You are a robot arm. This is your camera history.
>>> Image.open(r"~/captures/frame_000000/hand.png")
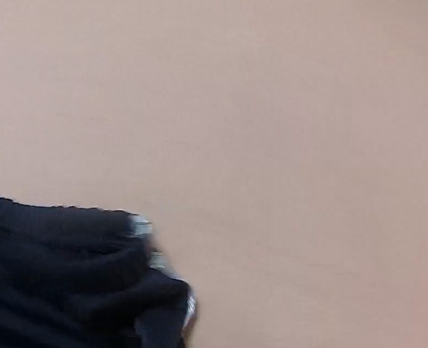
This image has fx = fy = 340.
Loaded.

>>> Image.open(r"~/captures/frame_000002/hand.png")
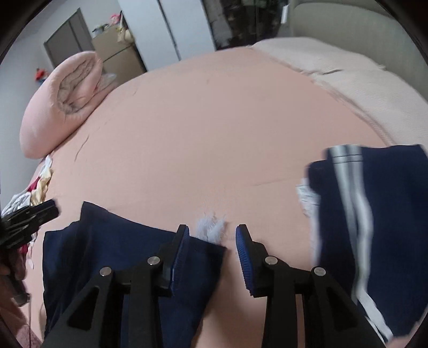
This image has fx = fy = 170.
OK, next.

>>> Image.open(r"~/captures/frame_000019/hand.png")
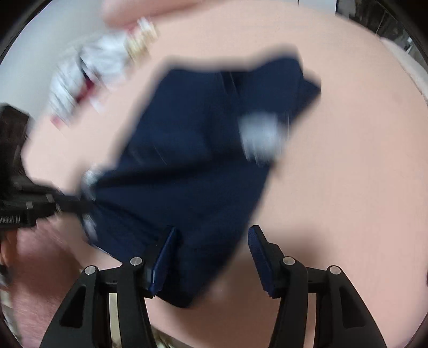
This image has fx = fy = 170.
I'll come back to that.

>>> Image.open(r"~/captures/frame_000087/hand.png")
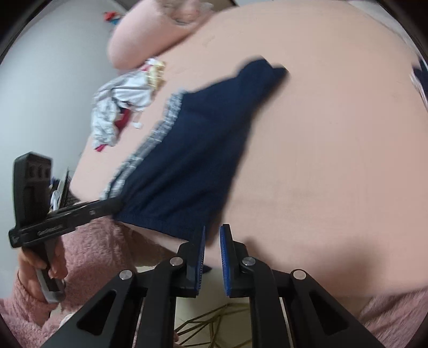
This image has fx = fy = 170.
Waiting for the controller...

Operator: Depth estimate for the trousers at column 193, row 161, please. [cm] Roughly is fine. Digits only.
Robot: 17
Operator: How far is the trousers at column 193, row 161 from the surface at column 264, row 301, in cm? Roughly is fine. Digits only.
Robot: 15
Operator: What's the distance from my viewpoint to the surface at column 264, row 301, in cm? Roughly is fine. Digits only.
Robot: 5
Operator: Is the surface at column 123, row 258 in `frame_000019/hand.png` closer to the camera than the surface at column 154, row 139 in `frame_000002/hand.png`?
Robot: Yep.
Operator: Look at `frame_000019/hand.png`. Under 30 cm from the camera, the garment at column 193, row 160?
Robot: Yep.
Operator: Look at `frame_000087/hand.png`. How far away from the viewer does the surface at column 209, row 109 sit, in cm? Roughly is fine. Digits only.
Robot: 20
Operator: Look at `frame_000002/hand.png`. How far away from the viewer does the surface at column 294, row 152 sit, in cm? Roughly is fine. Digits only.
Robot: 22
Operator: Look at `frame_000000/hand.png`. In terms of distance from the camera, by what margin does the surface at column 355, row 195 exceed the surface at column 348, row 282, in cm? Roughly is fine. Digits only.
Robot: 4
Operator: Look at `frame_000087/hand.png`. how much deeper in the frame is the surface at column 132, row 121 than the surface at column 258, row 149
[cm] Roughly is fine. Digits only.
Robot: 21
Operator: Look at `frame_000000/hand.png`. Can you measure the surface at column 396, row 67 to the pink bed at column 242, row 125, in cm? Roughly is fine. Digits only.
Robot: 23
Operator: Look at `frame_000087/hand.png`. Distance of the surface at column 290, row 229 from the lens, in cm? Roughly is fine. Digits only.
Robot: 12
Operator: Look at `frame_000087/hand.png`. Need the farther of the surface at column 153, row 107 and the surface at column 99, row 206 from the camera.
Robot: surface at column 153, row 107
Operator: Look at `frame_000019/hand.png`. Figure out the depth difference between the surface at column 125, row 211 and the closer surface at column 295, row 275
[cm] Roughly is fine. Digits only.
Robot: 9
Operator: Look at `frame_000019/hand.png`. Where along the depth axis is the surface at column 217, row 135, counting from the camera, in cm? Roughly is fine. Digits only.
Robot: 16
